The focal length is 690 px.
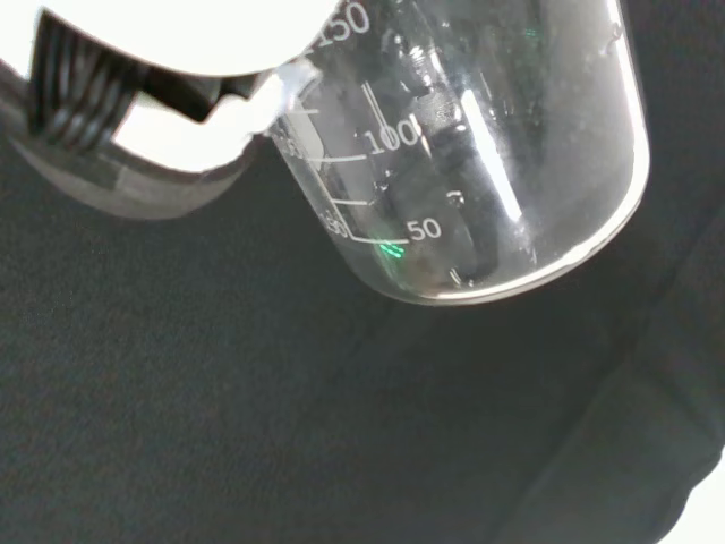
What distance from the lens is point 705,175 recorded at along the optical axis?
453 millimetres

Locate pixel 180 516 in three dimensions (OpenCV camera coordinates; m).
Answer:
(-0.085, 0.112, 0.322)

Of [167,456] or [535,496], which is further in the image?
[535,496]

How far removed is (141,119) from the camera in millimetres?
121

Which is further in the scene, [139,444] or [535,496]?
[535,496]

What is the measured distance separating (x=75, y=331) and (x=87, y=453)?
2.26 inches

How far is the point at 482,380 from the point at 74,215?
25.0 centimetres

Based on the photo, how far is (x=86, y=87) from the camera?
4.55 inches

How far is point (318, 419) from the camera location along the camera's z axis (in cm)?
34.6

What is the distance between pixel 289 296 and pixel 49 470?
0.386ft

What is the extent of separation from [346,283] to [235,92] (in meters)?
0.196

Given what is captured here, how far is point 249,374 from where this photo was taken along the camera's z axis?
12.24 inches

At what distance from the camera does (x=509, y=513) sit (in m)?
0.481

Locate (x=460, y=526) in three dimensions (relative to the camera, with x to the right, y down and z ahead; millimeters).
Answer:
(61, 165, 454)

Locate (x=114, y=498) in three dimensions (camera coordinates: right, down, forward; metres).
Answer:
(-0.107, 0.096, 0.298)

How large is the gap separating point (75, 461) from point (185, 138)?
20.4cm

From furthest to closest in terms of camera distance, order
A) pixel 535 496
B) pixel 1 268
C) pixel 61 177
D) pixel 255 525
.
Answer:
pixel 535 496 → pixel 255 525 → pixel 1 268 → pixel 61 177

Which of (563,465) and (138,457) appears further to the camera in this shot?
(563,465)

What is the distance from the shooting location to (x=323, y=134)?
13.9 cm

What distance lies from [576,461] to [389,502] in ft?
0.567

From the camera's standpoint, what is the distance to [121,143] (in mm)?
122

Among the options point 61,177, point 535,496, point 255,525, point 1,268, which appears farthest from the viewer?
point 535,496

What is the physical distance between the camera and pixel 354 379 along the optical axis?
0.348 meters
